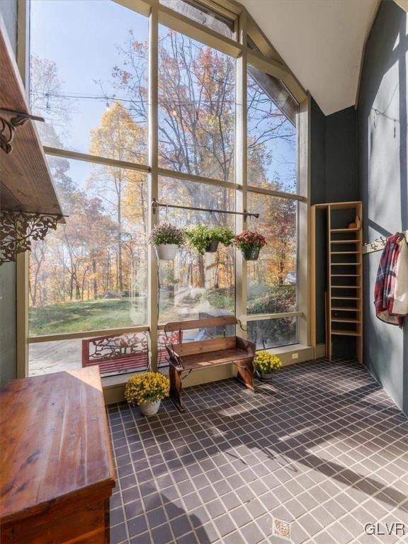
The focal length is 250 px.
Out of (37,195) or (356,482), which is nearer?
(37,195)

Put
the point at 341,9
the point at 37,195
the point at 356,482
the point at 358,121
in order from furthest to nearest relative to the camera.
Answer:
the point at 358,121 > the point at 341,9 > the point at 356,482 > the point at 37,195

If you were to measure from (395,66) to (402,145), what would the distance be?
0.97 metres

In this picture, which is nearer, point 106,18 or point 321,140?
point 106,18

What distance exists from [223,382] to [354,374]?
1874 mm

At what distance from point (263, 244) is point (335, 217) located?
195 centimetres

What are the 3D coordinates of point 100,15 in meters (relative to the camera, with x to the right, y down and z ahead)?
(-1.16, -2.88, 2.80)

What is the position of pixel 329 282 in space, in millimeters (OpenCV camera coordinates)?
(2033, 166, 4039)

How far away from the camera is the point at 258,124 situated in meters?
3.80

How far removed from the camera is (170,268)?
3180mm

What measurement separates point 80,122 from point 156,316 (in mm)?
2327

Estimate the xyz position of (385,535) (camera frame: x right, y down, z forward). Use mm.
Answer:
(1022, 1485, 1405)

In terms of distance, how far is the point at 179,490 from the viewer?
5.51ft

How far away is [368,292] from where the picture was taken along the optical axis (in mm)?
3611

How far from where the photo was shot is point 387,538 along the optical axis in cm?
139

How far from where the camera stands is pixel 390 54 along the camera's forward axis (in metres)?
2.96

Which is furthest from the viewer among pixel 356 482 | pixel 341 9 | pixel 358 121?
pixel 358 121

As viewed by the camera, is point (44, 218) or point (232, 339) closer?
point (44, 218)

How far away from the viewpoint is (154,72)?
2.99 metres

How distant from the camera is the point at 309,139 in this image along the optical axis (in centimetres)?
412

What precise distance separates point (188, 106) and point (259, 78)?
1.44 metres

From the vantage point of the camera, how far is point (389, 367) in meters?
2.96

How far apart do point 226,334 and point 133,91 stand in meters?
3.32
